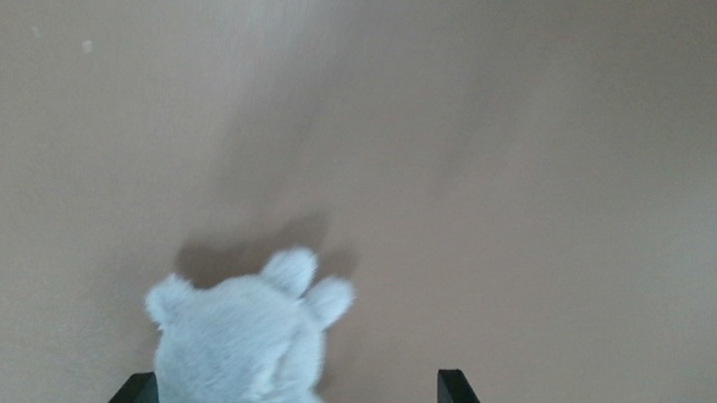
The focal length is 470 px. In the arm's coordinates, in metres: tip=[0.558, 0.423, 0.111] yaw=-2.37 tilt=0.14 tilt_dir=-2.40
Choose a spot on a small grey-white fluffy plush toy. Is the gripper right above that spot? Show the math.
Small grey-white fluffy plush toy: pixel (247, 369)
Where the gripper would land: (287, 322)
Error right in the picture ≈ -0.018 m
Error up in the picture ≈ -0.017 m
Picture right, in the arm's axes = (cos(yaw), sin(yaw)) = (cos(-2.37), sin(-2.37)) = (-0.717, -0.697)
Picture up, in the arm's axes = (-sin(yaw), cos(yaw)) = (0.697, -0.717)
Move = error right * picture right + error up * picture up = -0.018 * (-0.717, -0.697) + (-0.017) * (0.697, -0.717) = (0.001, 0.025) m
Target = tip + move = (0.558, 0.423) + (0.001, 0.025) = (0.559, 0.448) m
Length of the move = sqrt(0.001^2 + 0.025^2) = 0.025 m
Lined up (within 0.02 m)? 0.025 >= 0.02, so no
